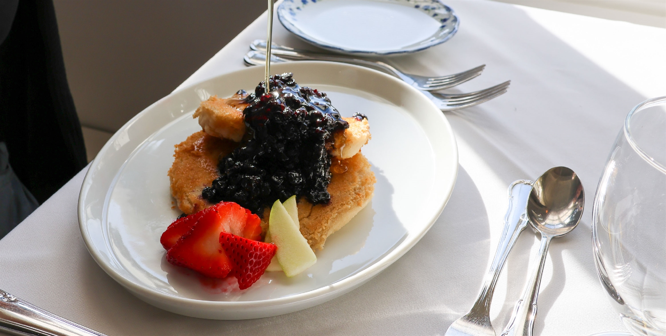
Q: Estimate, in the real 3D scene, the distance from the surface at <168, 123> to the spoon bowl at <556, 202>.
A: 29.5 cm
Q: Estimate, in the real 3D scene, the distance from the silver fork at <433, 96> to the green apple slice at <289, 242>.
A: 23.4 cm
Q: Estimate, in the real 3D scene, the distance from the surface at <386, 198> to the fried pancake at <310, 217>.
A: 5.6 cm
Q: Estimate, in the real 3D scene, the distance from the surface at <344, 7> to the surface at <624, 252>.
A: 44.0 cm
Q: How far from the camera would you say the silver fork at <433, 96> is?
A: 52.7 cm
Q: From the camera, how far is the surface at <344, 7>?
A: 63.4 cm
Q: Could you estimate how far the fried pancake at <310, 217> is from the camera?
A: 38.6 cm
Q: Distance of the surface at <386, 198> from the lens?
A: 40.6 cm
